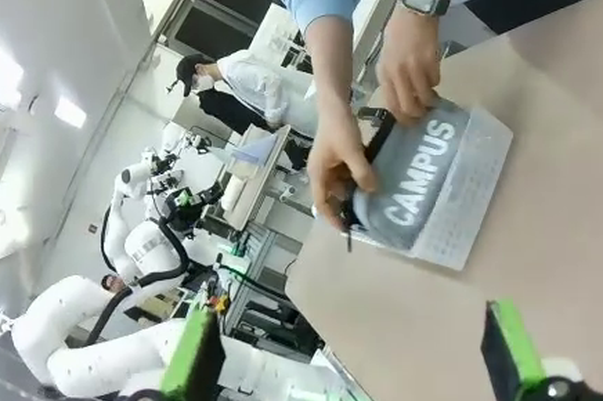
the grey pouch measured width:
160 mm
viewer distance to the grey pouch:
598 mm
